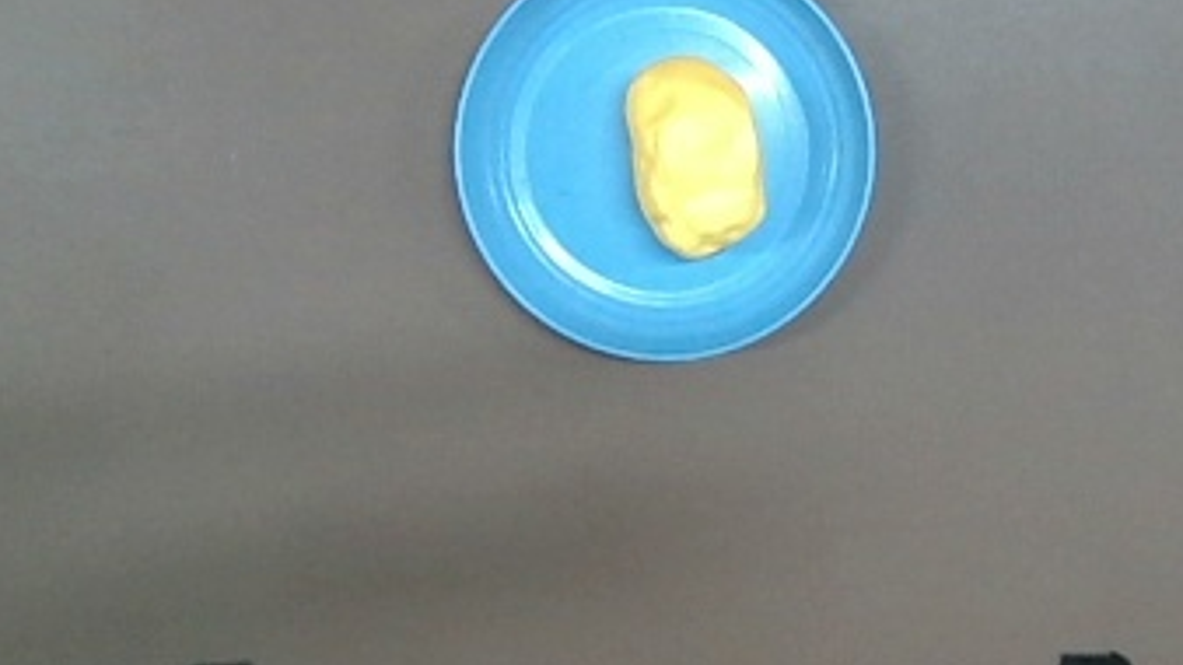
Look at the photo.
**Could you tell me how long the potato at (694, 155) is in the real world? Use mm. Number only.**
91

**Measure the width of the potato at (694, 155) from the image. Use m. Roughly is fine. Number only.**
0.06

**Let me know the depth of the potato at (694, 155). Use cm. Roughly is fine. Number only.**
60

